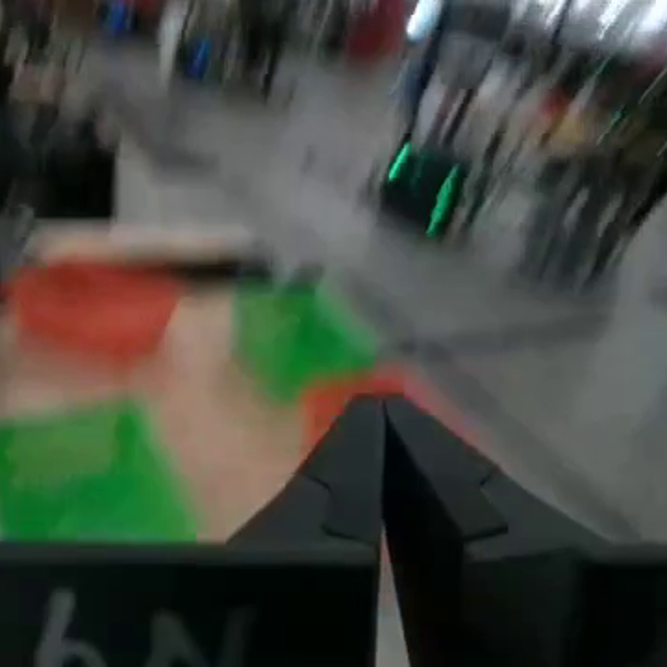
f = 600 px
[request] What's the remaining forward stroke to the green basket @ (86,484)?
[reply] ~301 mm
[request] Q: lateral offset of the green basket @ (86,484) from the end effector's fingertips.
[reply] Left 190 mm
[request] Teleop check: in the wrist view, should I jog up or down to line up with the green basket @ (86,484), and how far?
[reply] Down 218 mm
